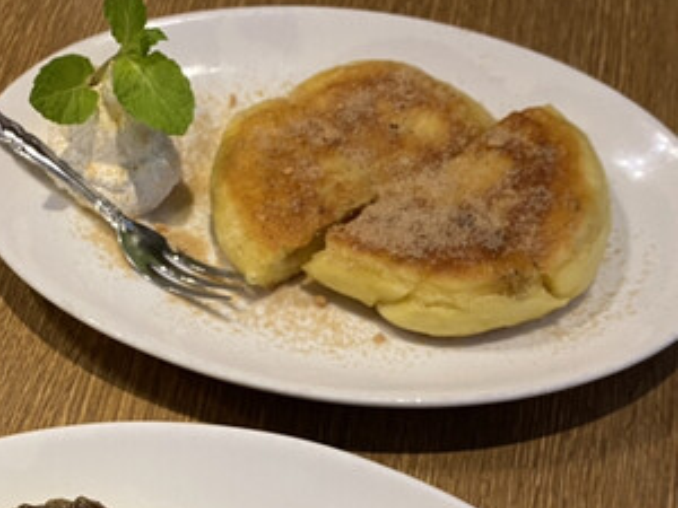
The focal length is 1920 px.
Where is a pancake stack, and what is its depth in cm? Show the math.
Position in the image: (412, 202)
Opposite edges: (213, 165), (606, 233)
Size in the image = sqrt((606 - 213)**2 + (233 - 165)**2) = 399 px
Actual size ~ 13.7 cm
Distance = focal length * actual size / size in the image = 1920 * 13.7 / 399 = 65.9 cm
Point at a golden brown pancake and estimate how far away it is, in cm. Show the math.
Position in the image: (480, 233)
Opposite edges: (337, 292), (604, 179)
Size in the image = sqrt((604 - 337)**2 + (292 - 179)**2) = 290 px
Actual size ~ 9.8 cm
Distance = focal length * actual size / size in the image = 1920 * 9.8 / 290 = 64.9 cm
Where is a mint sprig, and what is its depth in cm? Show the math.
Position in the image: (123, 68)
Opposite edges: (71, 123), (157, 28)
Size in the image = sqrt((157 - 71)**2 + (123 - 28)**2) = 128 px
Actual size ~ 4.4 cm
Distance = focal length * actual size / size in the image = 1920 * 4.4 / 128 = 66.0 cm
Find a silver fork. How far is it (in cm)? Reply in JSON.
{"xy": [84, 193], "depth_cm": 66.6}
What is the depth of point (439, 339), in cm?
65.1
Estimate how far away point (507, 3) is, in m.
0.798
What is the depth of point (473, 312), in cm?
63.7
